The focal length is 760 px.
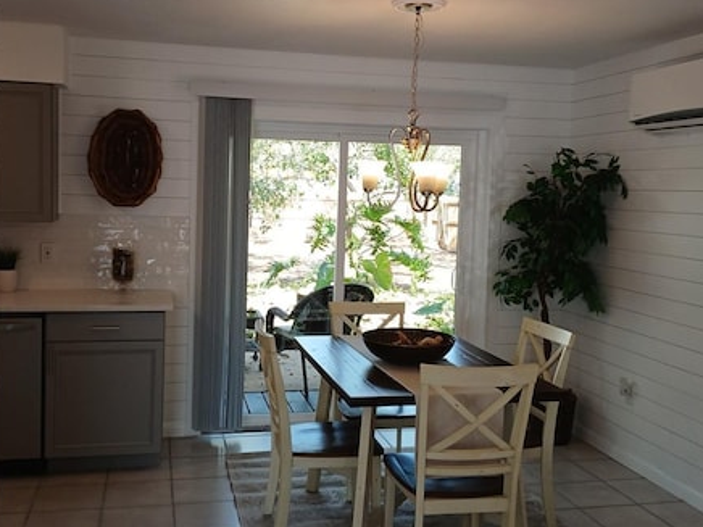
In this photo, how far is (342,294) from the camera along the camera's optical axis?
16.3ft

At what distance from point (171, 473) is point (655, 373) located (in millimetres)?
2689

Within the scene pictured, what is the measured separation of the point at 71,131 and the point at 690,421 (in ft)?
12.2

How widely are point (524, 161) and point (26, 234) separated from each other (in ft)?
10.3

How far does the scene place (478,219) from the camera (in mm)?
5104

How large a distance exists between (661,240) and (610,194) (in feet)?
1.87

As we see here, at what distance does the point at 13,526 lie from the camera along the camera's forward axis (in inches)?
133

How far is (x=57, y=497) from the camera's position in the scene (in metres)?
3.73

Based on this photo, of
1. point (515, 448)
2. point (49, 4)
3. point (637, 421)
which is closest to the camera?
point (515, 448)

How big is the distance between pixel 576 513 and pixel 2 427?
9.54ft

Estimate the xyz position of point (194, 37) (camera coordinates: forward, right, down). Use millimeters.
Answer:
(4223, -880, -1264)

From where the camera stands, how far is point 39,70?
401cm

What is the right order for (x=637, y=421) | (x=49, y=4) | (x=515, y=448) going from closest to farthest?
(x=515, y=448) → (x=49, y=4) → (x=637, y=421)

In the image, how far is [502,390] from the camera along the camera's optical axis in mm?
3099

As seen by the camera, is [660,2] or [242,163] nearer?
[660,2]

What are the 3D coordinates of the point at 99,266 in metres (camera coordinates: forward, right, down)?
(4.46, -1.49, 0.02)

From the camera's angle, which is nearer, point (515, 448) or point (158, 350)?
point (515, 448)

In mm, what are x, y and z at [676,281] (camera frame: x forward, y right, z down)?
(4103, 1715, 92)

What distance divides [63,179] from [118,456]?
160 centimetres

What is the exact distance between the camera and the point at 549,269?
4639 mm

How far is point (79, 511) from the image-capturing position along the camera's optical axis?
11.7 ft

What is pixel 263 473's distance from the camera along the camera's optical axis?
4.11 metres

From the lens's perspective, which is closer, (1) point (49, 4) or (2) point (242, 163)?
(1) point (49, 4)
